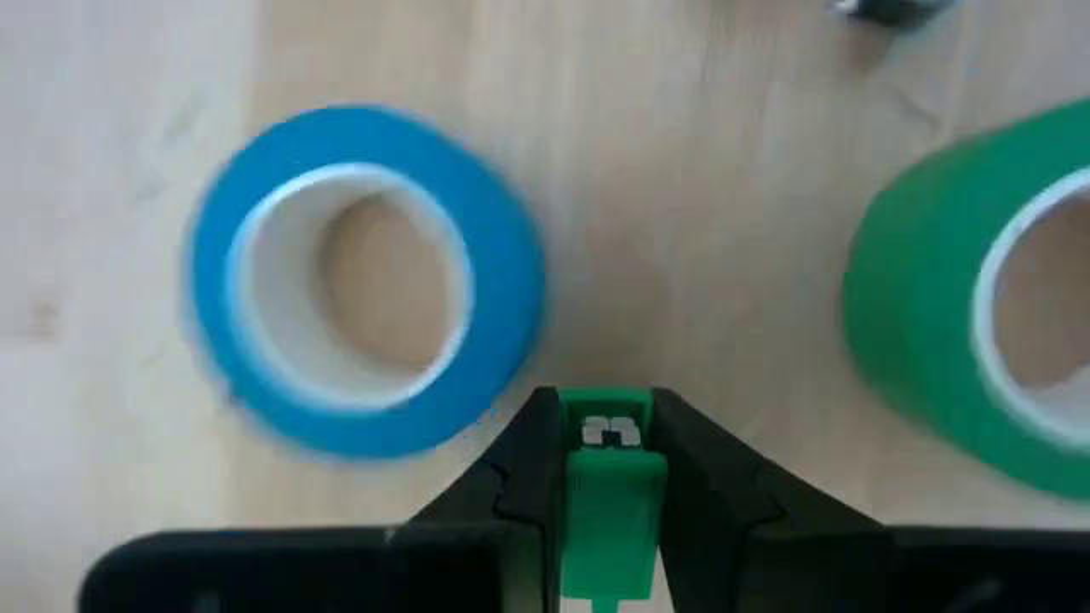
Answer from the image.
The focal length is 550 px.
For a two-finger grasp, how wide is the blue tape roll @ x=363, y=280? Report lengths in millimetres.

~62 mm

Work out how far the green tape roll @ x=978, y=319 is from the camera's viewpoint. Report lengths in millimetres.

~82 mm

